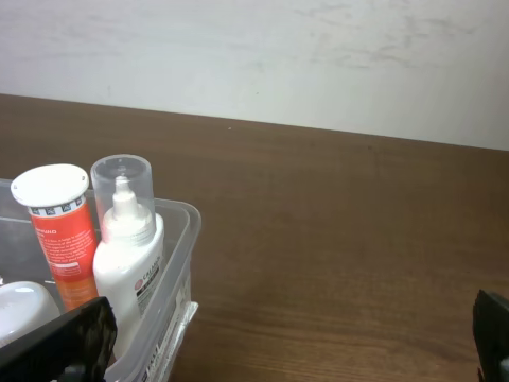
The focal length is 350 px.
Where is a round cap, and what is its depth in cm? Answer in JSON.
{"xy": [15, 308], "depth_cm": 14.5}
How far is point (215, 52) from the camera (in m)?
0.565
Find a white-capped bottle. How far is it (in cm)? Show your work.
Pixel: (128, 265)
Endpoints: (94, 257), (163, 255)
Span in pixels = √((163 − 94)² + (257 − 255)²) = 69 px
Real span ≈ 3.8 cm
Distance from the camera = focal length × real span ÷ span in pixels = 350 × 3.8 ÷ 69 = 19.3 cm
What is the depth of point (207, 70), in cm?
58.2
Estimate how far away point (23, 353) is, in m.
0.063
